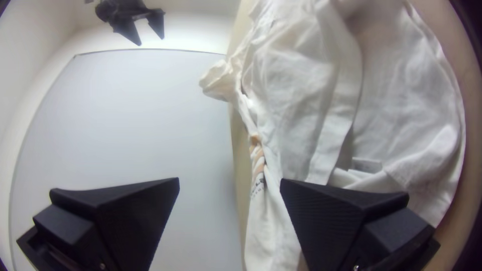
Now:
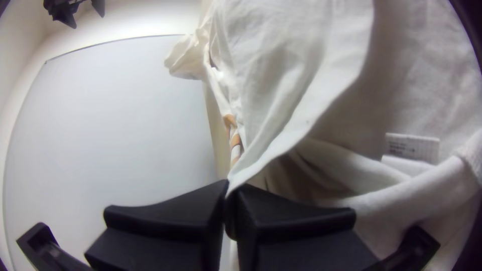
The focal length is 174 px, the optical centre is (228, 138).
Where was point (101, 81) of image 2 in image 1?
[131, 85]
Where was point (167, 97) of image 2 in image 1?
[193, 111]
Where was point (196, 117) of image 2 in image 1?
[217, 133]
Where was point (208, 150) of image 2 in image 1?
[225, 163]
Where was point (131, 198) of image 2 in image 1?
hidden
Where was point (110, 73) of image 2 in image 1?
[140, 79]
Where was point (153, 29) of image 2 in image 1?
[183, 43]
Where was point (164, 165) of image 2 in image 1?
[185, 171]
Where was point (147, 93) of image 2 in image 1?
[175, 104]
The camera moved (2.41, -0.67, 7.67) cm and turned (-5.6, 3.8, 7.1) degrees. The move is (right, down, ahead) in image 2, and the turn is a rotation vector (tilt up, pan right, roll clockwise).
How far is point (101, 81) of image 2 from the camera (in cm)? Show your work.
Match in image 1: (131, 85)
Lens distortion: too large to triangulate
Estimated depth ≈ 66.1 cm
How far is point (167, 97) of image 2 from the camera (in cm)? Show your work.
Match in image 1: (193, 111)
Lens distortion: small
Corrected for the turn = (193, 111) rotated by (5.6, -3.8, -7.1) degrees = (176, 98)
Shift in x = 176 − 167 = 9 px, too small to triangulate
Estimated depth ≈ 69.8 cm
